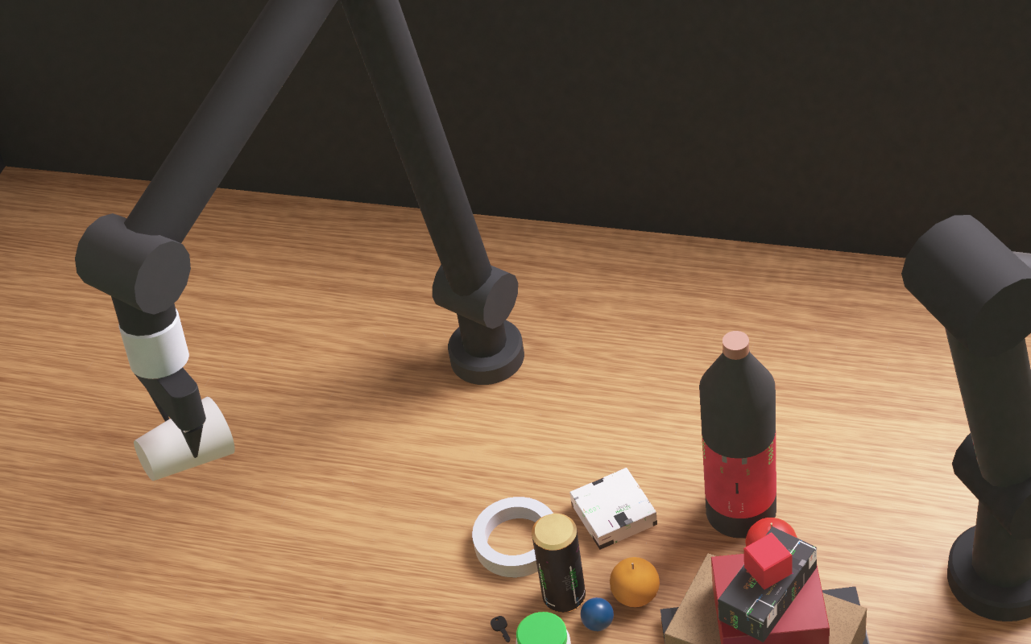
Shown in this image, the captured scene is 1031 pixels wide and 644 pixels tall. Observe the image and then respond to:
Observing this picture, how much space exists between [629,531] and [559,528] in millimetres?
167

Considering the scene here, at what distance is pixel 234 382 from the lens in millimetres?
2488

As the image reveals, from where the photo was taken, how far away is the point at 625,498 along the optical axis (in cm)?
223.6

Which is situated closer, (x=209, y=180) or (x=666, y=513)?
(x=209, y=180)

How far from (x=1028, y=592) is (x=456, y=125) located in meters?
1.027

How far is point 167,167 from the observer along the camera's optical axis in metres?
1.804

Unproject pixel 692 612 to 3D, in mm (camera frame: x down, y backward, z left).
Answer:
(333, -2047, -203)

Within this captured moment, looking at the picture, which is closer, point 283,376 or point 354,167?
point 283,376

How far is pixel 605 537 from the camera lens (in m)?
2.206

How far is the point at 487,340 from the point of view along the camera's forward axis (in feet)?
7.864

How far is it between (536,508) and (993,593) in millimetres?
562

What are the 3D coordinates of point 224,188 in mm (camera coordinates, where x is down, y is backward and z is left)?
(-208, -2782, 454)

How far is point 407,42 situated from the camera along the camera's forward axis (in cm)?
198.9

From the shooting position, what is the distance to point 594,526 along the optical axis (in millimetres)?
2211

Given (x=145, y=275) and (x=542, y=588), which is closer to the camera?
(x=145, y=275)

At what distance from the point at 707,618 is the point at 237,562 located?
0.619 meters

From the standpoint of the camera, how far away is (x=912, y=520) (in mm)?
2198

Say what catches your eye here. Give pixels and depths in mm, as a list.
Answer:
- cup [175, 450]: 1928 mm
- bottle [738, 439]: 2072 mm
